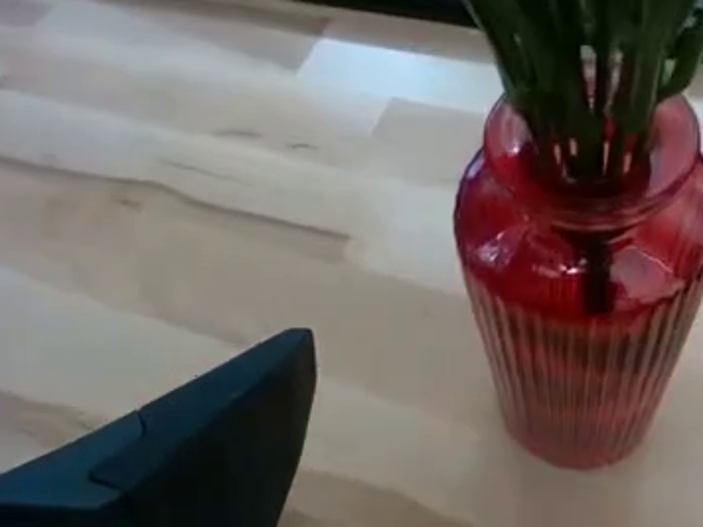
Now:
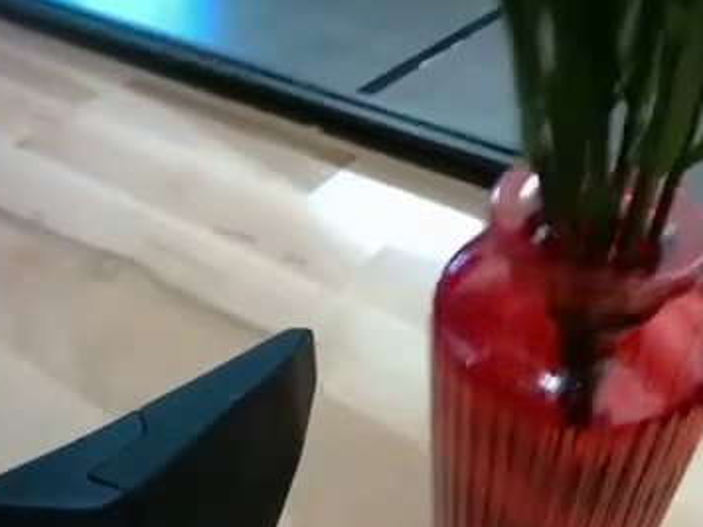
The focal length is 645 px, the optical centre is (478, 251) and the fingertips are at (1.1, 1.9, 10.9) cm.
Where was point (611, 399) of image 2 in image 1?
[626, 290]
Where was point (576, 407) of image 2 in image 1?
[593, 302]
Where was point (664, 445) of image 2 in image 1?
[673, 314]
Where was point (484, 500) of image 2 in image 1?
[532, 369]
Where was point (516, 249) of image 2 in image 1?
[515, 187]
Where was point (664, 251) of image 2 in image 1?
[652, 165]
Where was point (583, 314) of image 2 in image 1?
[586, 233]
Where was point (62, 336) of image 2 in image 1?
[113, 269]
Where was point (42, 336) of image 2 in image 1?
[94, 273]
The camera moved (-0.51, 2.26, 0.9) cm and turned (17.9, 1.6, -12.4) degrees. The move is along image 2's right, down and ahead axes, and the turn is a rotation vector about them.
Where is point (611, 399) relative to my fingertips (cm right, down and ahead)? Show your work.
In image 1: (626, 290)
Lens distortion: small
With the camera's turn undone = (626, 290) rotated by (-17.9, -1.6, 12.4) degrees = (582, 533)
Shift in y = 533 − 399 = 134 px
Pixels from centre = 533 − 251 = 282 px
Depth = (focal length × move down − pixels from centre × move ahead) ÷ shift = (645 × 2.26 − 282 × 0.9) ÷ 134 = (1457.7 − 253.8) ÷ 134 = 1203.9 ÷ 134 = 9.0 cm
Right of the camera = (x − centre x) × depth ÷ focal length = (611 − 478) × 9.0 ÷ 645 = 1.9 cm
Down from the camera = (y − centre y) × depth ÷ focal length = (399 − 251) × 9.0 ÷ 645 = 2.1 cm
From the fingertips = (right, down, depth) − fingertips = (1.9, 2.1, 9.0) − (1.1, 1.9, 10.9) = (0.8, 0.2, -1.9) cm
Between the fingers? yes
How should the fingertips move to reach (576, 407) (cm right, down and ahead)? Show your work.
In image 1: (593, 302)
Lens distortion: small
With the camera's turn undone = (593, 302) rotated by (-17.9, -1.6, 12.4) degrees = (546, 539)
Shift in y = 539 − 407 = 132 px
Pixels from centre = 539 − 251 = 288 px
Depth = (focal length × move down − pixels from centre × move ahead) ÷ shift = (645 × 2.26 − 288 × 0.9) ÷ 132 = (1457.7 − 259.2) ÷ 132 = 1198.5 ÷ 132 = 9.1 cm
Right of the camera = (x − centre x) × depth ÷ focal length = (576 − 478) × 9.1 ÷ 645 = 1.4 cm
Down from the camera = (y − centre y) × depth ÷ focal length = (407 − 251) × 9.1 ÷ 645 = 2.2 cm
From the fingertips = (right, down, depth) − fingertips = (1.4, 2.2, 9.1) − (1.1, 1.9, 10.9) = (0.3, 0.3, -1.8) cm
Between the fingers? yes
